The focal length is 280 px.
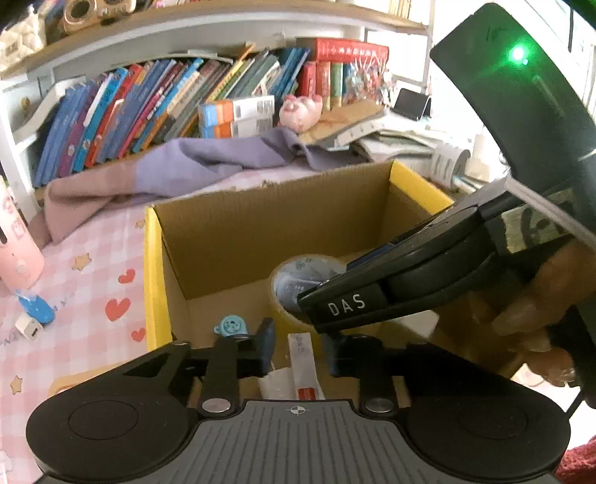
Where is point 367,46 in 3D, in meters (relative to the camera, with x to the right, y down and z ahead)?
(0.171, -0.524, 0.533)

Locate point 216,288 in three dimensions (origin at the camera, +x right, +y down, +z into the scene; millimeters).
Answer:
(-85, 33, 276)

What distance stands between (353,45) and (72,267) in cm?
73.4

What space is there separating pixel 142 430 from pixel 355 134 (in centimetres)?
50.5

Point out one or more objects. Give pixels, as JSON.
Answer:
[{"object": "window", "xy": [534, 28]}]

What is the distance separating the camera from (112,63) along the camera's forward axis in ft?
1.45

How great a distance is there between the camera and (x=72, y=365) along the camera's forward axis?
0.20m

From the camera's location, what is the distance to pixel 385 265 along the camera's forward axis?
0.09 meters

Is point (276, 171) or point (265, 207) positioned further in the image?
point (276, 171)

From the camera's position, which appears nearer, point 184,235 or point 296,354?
point 296,354

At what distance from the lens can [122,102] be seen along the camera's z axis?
400 millimetres

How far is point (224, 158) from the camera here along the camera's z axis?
0.46 meters

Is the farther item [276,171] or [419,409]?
[276,171]

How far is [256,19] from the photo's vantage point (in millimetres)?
425

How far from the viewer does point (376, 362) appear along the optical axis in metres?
0.08

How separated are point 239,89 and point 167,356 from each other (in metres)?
0.56

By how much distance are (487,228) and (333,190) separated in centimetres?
19.4

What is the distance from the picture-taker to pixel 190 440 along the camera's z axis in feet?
0.15
